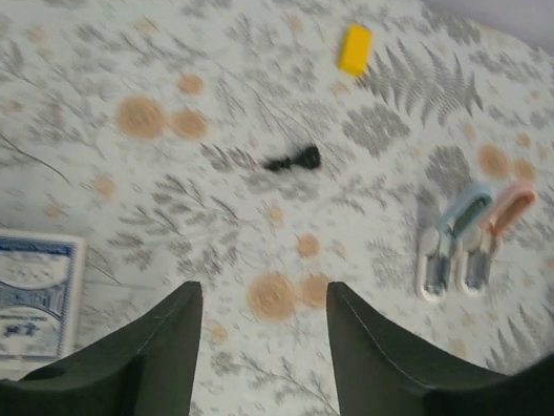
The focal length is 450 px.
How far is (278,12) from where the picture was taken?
1.486 ft

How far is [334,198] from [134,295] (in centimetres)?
18.9

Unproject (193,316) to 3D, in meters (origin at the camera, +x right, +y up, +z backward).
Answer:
(-0.020, -0.026, -0.108)

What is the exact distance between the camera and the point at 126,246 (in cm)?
33.7

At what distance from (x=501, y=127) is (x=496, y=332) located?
0.224 metres

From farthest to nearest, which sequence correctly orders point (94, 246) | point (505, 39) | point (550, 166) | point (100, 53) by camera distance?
point (505, 39)
point (550, 166)
point (100, 53)
point (94, 246)

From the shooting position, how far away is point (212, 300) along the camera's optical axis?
344 mm

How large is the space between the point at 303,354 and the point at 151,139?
213 millimetres

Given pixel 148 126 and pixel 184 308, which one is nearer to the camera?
pixel 184 308

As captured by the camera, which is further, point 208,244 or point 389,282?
point 389,282

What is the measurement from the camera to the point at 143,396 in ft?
0.220

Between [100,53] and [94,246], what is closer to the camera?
[94,246]

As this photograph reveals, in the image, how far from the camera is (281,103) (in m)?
0.420

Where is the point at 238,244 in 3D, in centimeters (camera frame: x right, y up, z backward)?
(-3.1, -3.0, -36.5)

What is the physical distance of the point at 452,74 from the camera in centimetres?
50.2

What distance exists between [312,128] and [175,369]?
35.1 centimetres

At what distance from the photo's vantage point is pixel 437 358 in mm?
81

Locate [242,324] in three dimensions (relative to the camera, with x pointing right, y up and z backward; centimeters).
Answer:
(-2.7, -9.0, -34.6)

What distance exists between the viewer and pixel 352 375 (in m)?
0.090

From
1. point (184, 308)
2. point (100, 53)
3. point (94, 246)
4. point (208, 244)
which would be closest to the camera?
point (184, 308)

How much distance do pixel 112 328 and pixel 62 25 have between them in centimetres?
25.2

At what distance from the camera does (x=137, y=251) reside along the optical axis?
1.111 feet

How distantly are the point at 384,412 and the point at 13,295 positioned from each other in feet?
0.958
